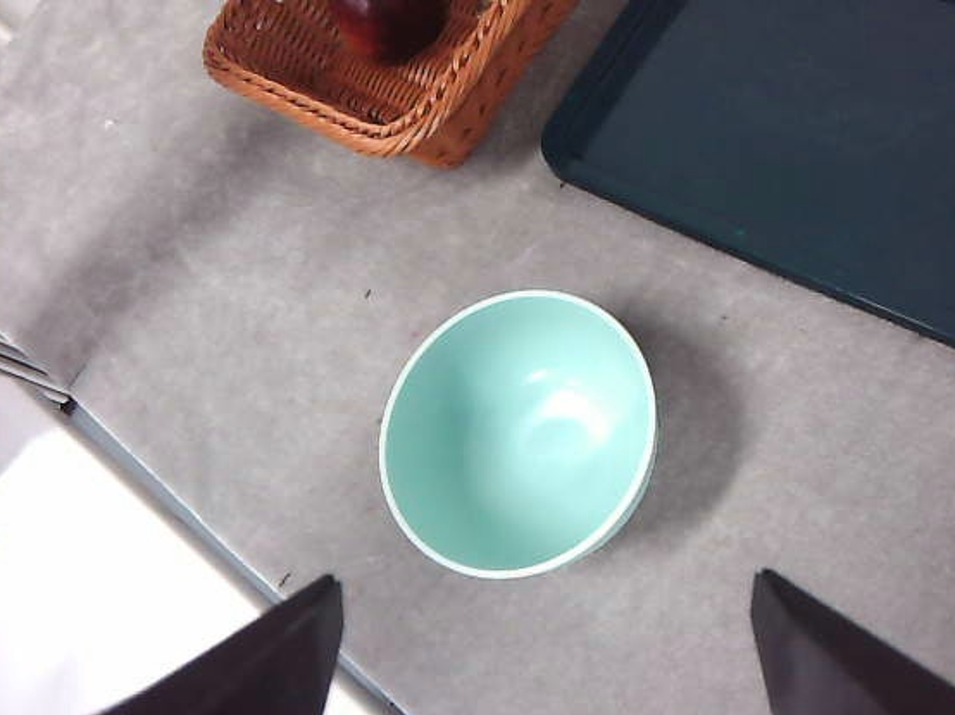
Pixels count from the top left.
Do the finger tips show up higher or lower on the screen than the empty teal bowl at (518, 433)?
In the image, the finger tips appear lower than the empty teal bowl at (518, 433).
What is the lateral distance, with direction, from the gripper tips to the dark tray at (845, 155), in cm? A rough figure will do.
Roughly 13 centimetres right for the dark tray at (845, 155).
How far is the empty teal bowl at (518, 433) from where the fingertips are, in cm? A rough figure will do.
Roughly 25 centimetres.
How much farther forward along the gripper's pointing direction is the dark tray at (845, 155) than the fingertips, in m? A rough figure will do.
Roughly 0.27 metres.
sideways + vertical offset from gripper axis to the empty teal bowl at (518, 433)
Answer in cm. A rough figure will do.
The in-plane displacement from the gripper axis to the empty teal bowl at (518, 433) amounts to 1 centimetre left and 7 centimetres down.
